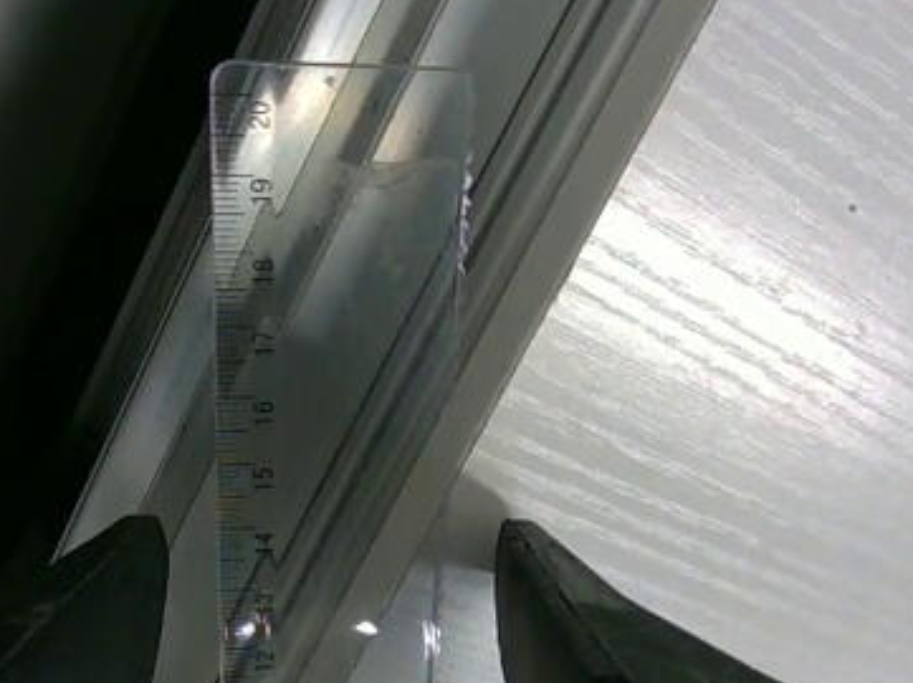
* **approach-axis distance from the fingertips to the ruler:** 2.8 centimeters
